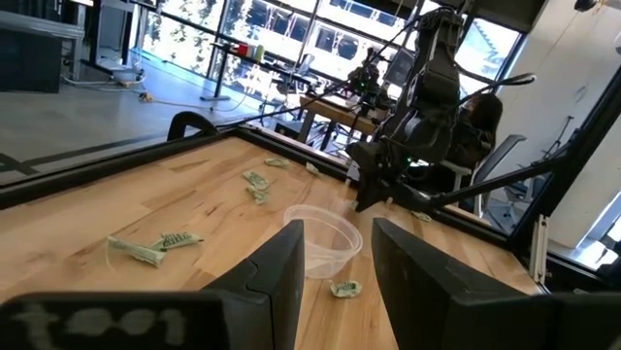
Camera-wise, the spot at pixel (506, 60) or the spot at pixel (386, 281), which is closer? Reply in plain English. In the comparison between the spot at pixel (506, 60) and the spot at pixel (386, 281), the closer to the camera is the spot at pixel (386, 281).
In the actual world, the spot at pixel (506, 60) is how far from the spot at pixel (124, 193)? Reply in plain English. The segment joining the spot at pixel (506, 60) and the spot at pixel (124, 193) has a length of 4397 millimetres.
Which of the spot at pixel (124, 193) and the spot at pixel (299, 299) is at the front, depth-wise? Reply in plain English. Comparing how far the spot at pixel (124, 193) and the spot at pixel (299, 299) are from the camera, the nearer is the spot at pixel (299, 299).
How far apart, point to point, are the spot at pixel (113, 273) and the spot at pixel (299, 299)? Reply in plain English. As the crow flies, the spot at pixel (113, 273) to the spot at pixel (299, 299) is 273 millimetres.
